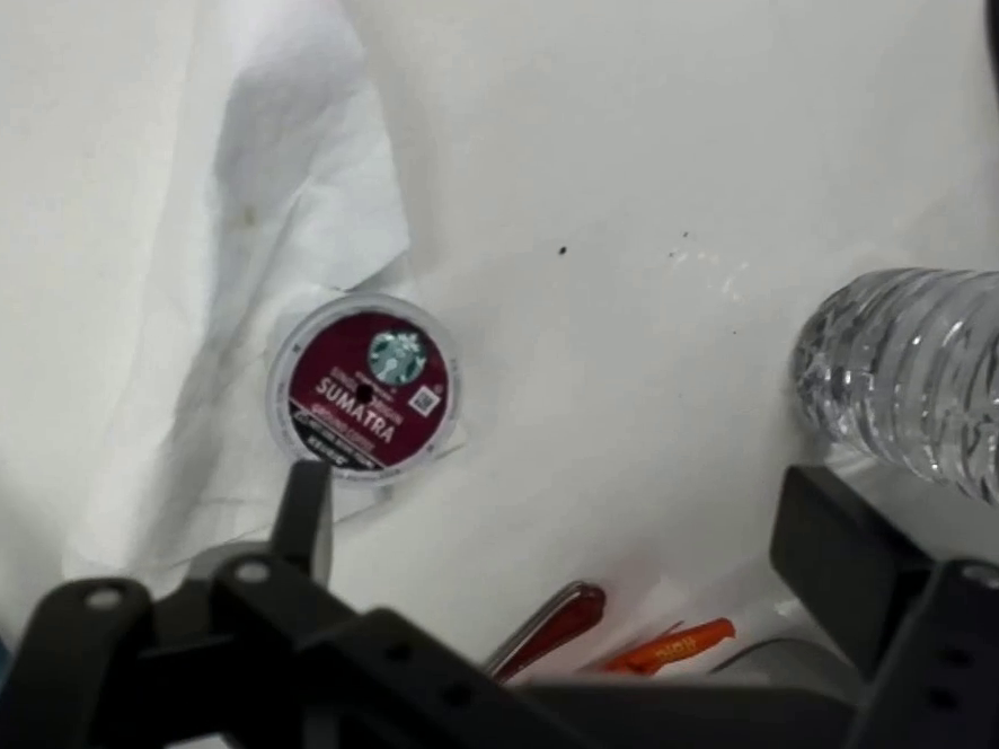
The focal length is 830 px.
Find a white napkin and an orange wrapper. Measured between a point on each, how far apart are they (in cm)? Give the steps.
White napkin: pixel (281, 227), depth ≈ 21.6 cm
Orange wrapper: pixel (677, 646), depth ≈ 27.1 cm
Gap in the image plane ≈ 17.5 cm
Depth gap = 27.1 - 21.6 = 5.5 cm
Distance = sqrt(gap in the image plane^2 + depth gap^2) = sqrt(17.5^2 + 5.5^2) = 18.3 cm
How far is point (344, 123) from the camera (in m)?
0.201
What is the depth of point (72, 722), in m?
0.087
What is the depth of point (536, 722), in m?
0.078
